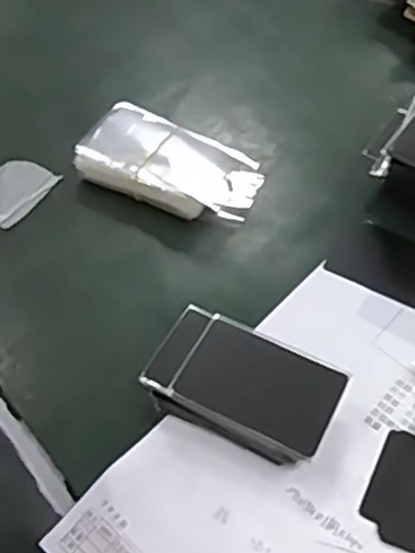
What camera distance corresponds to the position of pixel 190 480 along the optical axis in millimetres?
399

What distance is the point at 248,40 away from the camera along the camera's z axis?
24.49 inches

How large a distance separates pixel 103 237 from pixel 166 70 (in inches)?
7.04

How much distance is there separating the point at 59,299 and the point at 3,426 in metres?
0.087

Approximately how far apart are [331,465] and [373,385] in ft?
0.183

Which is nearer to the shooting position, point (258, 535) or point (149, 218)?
point (258, 535)

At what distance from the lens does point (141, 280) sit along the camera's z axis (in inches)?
18.93

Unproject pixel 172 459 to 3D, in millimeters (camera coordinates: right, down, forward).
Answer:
(-20, 103, 407)

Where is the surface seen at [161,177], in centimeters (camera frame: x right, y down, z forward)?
(-3.3, -7.1, 50.8)

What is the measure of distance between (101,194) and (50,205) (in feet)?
0.126

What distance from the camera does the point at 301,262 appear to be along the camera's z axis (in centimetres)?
48.3

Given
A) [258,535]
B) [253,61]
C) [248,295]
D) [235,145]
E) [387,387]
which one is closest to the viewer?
[258,535]

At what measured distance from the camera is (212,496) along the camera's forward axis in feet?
1.289

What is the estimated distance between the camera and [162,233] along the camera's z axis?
0.504 meters

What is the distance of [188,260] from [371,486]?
19.1 centimetres

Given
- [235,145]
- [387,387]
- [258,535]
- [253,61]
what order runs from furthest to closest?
[253,61]
[235,145]
[387,387]
[258,535]

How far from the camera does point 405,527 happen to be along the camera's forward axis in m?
0.378

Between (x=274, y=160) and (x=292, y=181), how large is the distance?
0.023 m

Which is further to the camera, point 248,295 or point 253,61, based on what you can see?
point 253,61

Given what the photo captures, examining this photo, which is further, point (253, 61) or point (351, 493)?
point (253, 61)

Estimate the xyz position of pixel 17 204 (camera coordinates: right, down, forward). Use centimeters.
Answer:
(-14.0, -5.3, 52.5)

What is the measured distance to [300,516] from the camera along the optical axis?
0.385 metres

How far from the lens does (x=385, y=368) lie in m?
0.431
